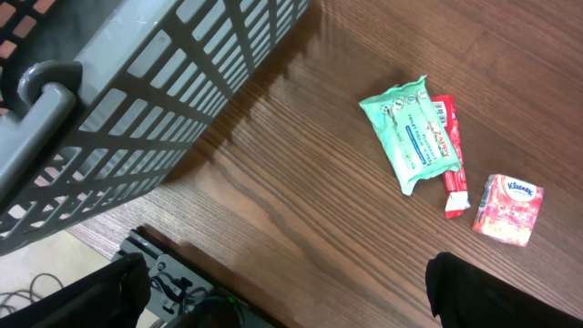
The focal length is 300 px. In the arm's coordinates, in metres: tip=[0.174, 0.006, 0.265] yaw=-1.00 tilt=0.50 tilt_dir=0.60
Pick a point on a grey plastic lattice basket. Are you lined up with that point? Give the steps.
Grey plastic lattice basket: at (102, 137)
Where the gripper would land: (294, 200)
Offset right in the image ≈ -0.103 m
Offset up in the image ≈ 0.050 m
Image right, in the arm's axes = (cos(yaw), sin(yaw)) = (cos(-1.00), sin(-1.00)) = (0.540, -0.841)
Image up, in the arm's axes = (-sin(yaw), cos(yaw)) = (0.841, 0.540)
Move = offset right · image right + offset up · image up = -0.103 · (0.540, -0.841) + 0.050 · (0.841, 0.540) = (-0.014, 0.114) m
Goal = tip + move = (0.174, 0.006) + (-0.014, 0.114) = (0.160, 0.120) m
Length of the move = √((-0.014)² + 0.114²) = 0.115 m
Lined up (within 0.02 m)? 0.115 ≥ 0.02, so no
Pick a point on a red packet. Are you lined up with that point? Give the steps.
Red packet: at (444, 101)
Where the gripper would land: (294, 200)
Offset right in the image ≈ 0.186 m
Offset up in the image ≈ 0.127 m
Image right, in the arm's axes = (cos(yaw), sin(yaw)) = (cos(-1.00), sin(-1.00)) = (0.540, -0.841)
Image up, in the arm's axes = (-sin(yaw), cos(yaw)) = (0.841, 0.540)
Move = offset right · image right + offset up · image up = 0.186 · (0.540, -0.841) + 0.127 · (0.841, 0.540) = (0.207, -0.088) m
Goal = tip + move = (0.174, 0.006) + (0.207, -0.088) = (0.381, -0.082) m
Length of the move = √(0.207² + (-0.088)²) = 0.225 m
Lined up (within 0.02 m)? 0.225 ≥ 0.02, so no
